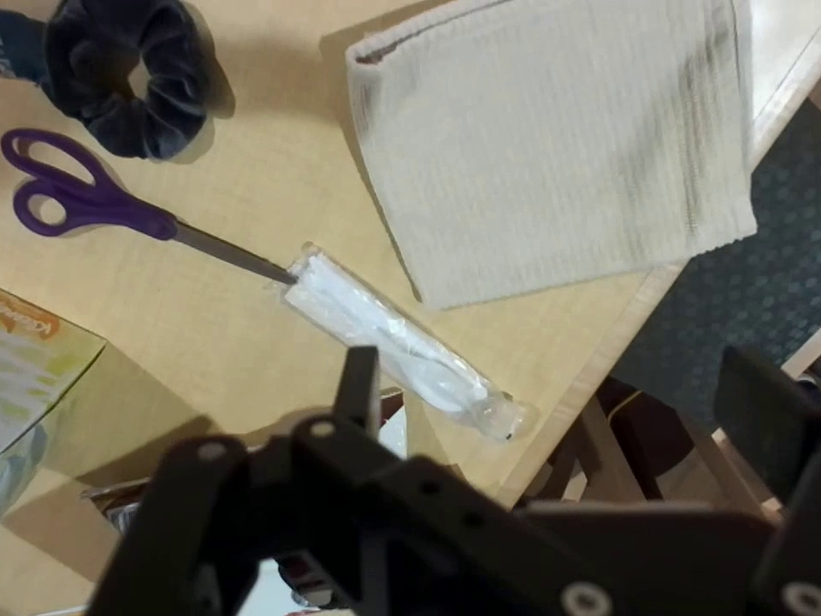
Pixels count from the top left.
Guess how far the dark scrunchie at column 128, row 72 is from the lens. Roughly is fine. From the lens, the dark scrunchie at column 128, row 72 is about 38cm away.
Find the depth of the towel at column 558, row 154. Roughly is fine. From the viewpoint of this photo, the towel at column 558, row 154 is 39cm away.
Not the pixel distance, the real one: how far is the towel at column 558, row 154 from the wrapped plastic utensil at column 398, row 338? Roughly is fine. In the real scene, the towel at column 558, row 154 and the wrapped plastic utensil at column 398, row 338 are separated by 17cm, point to point.
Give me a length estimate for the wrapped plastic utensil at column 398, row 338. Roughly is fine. The overall length of the wrapped plastic utensil at column 398, row 338 works out to 21cm.
